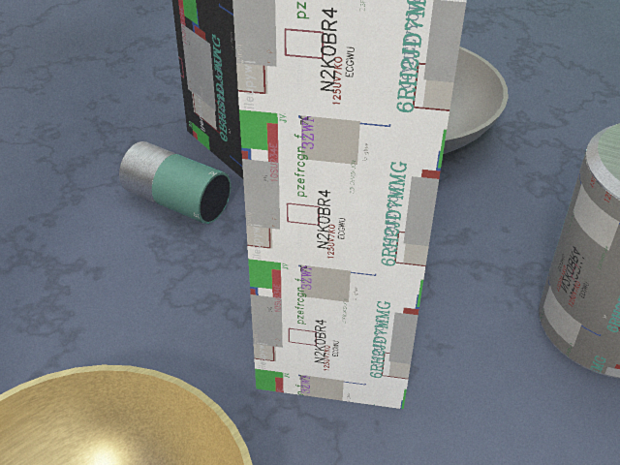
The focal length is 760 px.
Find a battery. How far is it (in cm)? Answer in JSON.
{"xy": [175, 181], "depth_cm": 45.0}
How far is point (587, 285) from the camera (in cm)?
35.4
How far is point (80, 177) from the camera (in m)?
0.499
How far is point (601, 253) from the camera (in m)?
0.340
